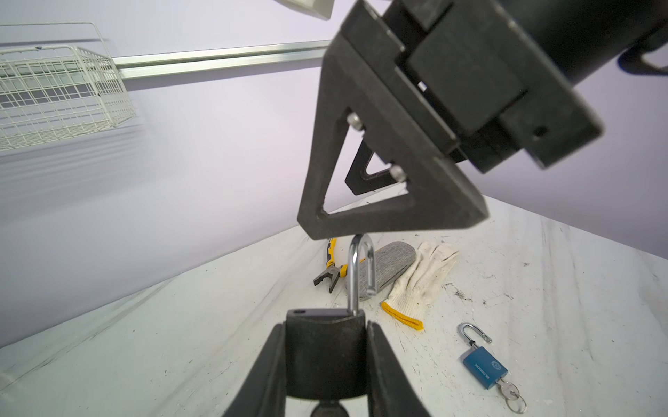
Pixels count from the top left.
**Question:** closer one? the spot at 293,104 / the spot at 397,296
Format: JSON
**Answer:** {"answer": "spot at 397,296"}

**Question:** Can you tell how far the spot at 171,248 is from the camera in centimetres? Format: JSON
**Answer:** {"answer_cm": 53.7}

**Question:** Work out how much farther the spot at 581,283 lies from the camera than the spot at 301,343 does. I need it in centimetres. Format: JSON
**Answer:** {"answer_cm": 30.8}

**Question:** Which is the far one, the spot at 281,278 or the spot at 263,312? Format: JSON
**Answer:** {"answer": "spot at 281,278"}

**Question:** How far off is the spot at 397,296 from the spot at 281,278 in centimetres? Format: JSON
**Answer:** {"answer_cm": 23.1}

